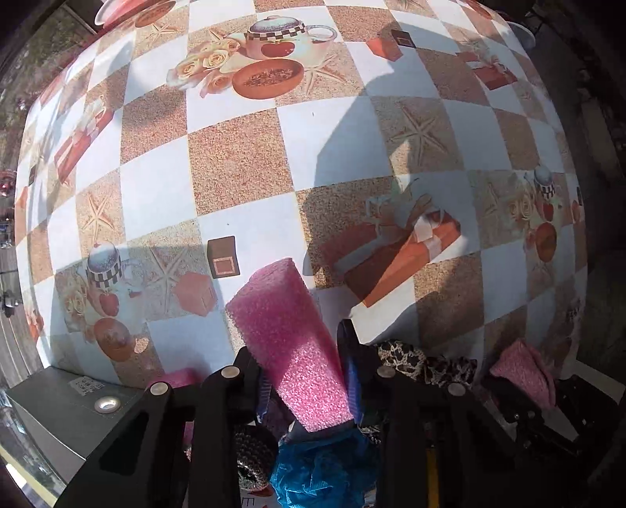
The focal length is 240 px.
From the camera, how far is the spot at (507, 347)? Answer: 0.161 m
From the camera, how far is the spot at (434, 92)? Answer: 0.137 m
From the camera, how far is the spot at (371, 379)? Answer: 0.074 m
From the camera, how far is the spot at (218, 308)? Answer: 0.152 m
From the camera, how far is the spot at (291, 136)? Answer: 0.141 m
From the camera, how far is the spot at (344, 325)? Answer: 0.111 m
